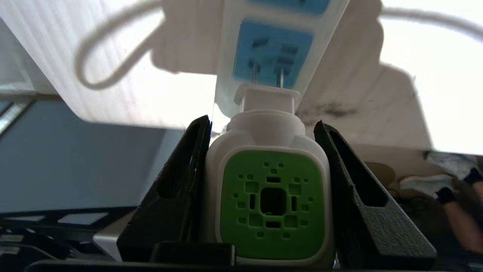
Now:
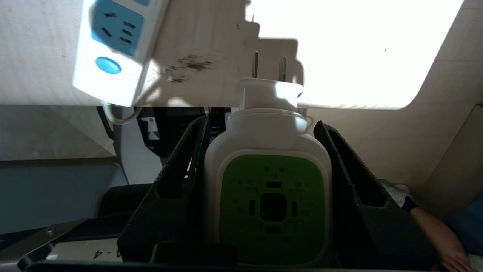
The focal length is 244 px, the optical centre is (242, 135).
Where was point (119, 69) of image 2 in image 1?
hidden
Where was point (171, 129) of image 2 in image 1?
hidden
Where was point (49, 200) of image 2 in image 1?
[114, 138]
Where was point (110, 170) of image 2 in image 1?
hidden
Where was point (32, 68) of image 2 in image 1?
[134, 101]
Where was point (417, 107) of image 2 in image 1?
out of view
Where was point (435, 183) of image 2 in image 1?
out of view
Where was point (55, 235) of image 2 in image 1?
hidden
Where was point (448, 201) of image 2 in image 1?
out of view
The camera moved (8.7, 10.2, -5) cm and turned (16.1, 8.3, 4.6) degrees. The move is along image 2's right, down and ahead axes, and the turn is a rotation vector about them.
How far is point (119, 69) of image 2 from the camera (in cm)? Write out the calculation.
Match in image 1: hidden, so can't triangulate
Depth ~ 21.3 cm
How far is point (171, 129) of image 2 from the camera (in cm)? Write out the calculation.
Match in image 1: hidden, so can't triangulate
Depth ~ 95.0 cm
